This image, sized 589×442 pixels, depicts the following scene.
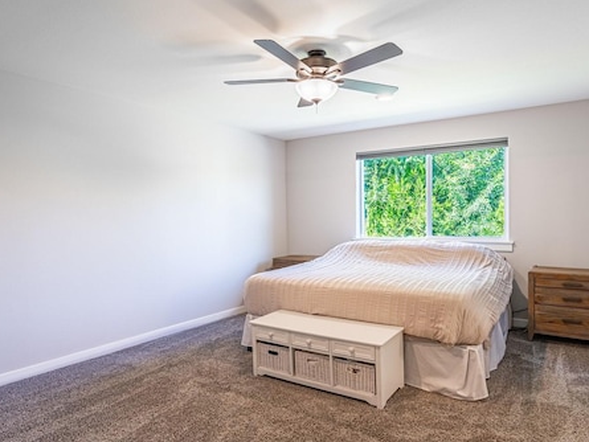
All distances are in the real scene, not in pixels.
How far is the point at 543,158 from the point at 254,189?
3.27 m

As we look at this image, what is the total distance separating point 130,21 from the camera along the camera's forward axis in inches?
88.8

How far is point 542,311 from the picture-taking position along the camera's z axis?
11.7 ft

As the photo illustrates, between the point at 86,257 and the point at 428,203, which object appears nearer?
the point at 86,257

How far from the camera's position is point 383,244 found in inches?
175

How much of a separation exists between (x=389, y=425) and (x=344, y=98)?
2.71 m

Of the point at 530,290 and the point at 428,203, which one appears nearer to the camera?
the point at 530,290

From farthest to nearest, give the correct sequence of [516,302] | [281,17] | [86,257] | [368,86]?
[516,302]
[86,257]
[368,86]
[281,17]

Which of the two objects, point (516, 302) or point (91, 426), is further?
point (516, 302)

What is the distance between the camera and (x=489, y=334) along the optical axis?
8.79 ft

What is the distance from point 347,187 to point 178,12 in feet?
11.2

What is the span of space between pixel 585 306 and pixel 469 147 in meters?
1.94

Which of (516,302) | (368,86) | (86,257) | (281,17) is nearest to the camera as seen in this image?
(281,17)

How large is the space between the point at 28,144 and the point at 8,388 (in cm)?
178

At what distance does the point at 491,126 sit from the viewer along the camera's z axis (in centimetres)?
429

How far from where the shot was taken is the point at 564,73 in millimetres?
3077

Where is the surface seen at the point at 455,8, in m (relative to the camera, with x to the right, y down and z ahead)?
(0.85, -1.12, 2.10)

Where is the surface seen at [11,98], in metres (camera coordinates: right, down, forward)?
(-2.10, -0.91, 3.03)

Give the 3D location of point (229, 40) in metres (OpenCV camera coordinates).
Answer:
(-0.39, -1.11, 2.47)

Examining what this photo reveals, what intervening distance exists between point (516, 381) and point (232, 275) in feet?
10.3

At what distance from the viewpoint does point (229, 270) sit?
191 inches

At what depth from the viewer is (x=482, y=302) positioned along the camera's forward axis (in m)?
2.73

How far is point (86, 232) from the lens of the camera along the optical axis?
3491mm
